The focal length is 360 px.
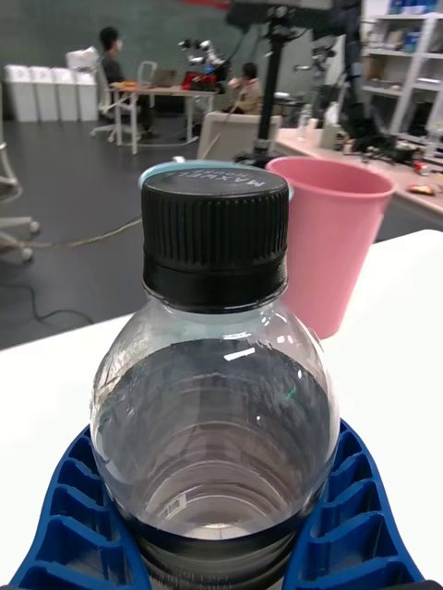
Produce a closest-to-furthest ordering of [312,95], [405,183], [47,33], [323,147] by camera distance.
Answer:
[405,183]
[323,147]
[47,33]
[312,95]

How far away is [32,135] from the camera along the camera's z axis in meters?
5.052

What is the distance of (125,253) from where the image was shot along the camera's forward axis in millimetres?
2451

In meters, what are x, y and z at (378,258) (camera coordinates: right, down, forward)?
(0.342, -0.082, 0.776)

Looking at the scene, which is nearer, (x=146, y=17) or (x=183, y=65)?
(x=146, y=17)

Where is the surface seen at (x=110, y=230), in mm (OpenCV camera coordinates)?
(-820, -495, 2713)

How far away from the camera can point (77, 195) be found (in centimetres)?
325.6

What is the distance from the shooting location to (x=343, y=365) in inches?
19.28

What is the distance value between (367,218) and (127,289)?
5.989 ft

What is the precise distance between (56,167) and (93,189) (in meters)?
0.877

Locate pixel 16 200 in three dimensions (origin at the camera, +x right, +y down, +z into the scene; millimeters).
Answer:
(-1731, -820, 3058)

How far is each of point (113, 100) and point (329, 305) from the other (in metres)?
5.134

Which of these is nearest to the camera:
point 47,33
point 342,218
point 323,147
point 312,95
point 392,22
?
point 342,218

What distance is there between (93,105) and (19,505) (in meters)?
6.679

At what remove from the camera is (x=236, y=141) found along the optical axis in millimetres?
1852

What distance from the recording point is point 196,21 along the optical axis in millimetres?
6345

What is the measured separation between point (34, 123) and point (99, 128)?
4.815 feet

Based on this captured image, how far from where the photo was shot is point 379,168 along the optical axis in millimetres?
1902

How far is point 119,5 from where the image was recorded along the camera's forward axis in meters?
5.693

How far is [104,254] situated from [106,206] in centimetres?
88.5

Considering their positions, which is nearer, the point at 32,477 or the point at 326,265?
the point at 32,477

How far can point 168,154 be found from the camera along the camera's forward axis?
467.3 centimetres

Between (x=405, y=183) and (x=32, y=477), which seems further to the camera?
(x=405, y=183)
